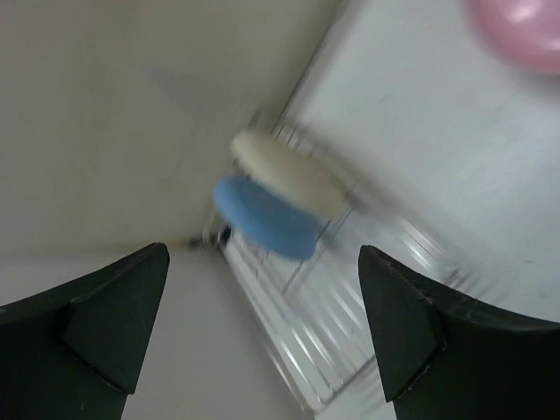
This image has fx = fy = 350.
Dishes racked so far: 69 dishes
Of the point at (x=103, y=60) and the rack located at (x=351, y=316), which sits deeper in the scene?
The rack located at (x=351, y=316).
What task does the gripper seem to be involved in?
It seems to be putting dishes into a rack or taking them out.
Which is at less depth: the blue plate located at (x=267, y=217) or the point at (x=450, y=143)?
The point at (x=450, y=143).
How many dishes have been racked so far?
So far, 69 dishes have been racked.
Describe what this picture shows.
A blurry wrist-camera view shows two dark gripper fingers near a wire rack on a pale surface, with dishes in the rack and a pink object off to one side.
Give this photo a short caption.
Gripper over a dish rack
